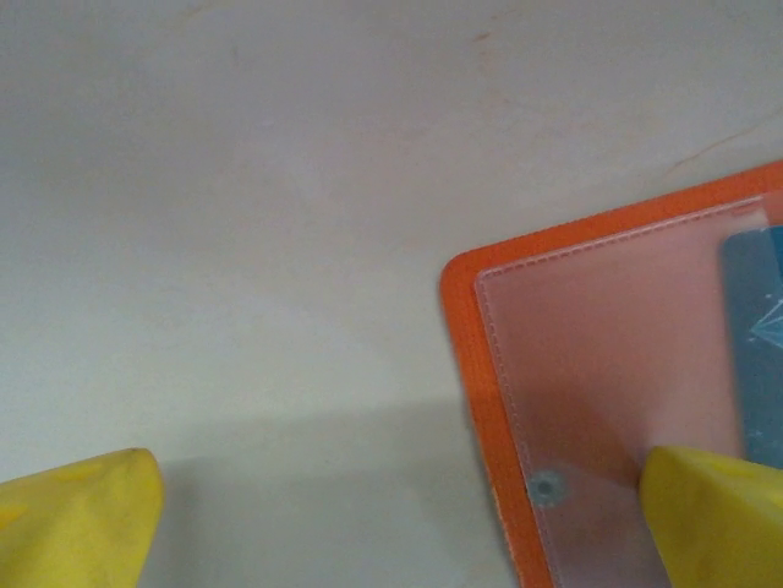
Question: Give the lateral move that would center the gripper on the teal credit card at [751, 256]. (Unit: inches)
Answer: right 2.7

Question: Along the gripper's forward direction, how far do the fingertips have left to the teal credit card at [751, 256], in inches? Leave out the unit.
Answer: 0.7

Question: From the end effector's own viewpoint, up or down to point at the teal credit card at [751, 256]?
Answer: up

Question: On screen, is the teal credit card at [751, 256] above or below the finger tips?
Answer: above

